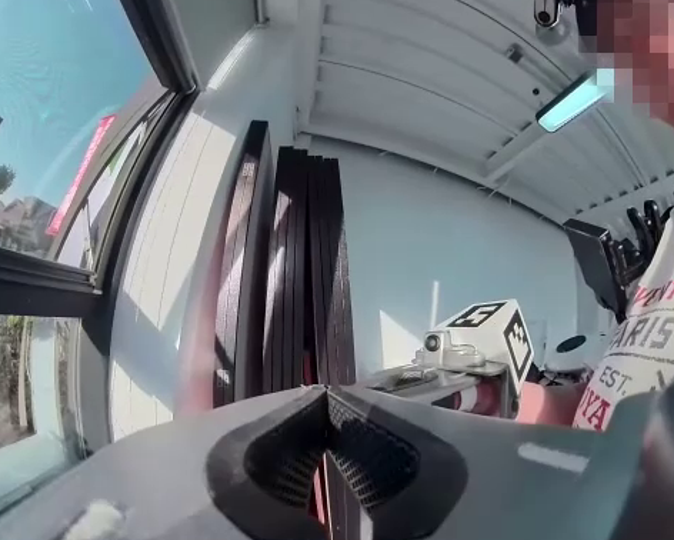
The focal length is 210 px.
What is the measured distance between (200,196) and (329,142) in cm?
172.4

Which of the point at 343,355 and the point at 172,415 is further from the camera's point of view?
the point at 343,355

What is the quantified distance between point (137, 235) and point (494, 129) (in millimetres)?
2533

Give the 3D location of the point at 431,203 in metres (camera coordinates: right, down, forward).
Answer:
(0.912, -0.641, 1.968)

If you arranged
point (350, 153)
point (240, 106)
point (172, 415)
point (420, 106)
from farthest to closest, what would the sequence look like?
point (350, 153) > point (420, 106) > point (240, 106) > point (172, 415)

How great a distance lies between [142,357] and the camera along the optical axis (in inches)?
17.15

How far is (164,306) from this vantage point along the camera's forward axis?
480 mm

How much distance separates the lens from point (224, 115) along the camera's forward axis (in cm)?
63.5

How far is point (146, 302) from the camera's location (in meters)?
0.472

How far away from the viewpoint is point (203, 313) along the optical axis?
544 mm

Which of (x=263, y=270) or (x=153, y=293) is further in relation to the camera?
(x=263, y=270)

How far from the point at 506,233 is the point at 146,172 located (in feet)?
9.669

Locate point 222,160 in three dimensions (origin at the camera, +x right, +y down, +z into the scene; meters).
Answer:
(-0.358, -0.354, 0.594)

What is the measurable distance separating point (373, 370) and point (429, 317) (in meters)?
0.635

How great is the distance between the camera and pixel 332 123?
1795mm

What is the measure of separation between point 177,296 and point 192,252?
0.425 ft

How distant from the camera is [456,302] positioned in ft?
5.854

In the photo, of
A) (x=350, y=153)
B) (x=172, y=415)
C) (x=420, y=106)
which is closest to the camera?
(x=172, y=415)

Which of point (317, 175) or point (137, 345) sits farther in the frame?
point (317, 175)

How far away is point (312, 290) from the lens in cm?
72.1

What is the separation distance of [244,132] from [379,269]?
134.4cm

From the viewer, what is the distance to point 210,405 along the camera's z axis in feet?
1.601

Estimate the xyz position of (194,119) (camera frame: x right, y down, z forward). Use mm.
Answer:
(-508, -569, 612)
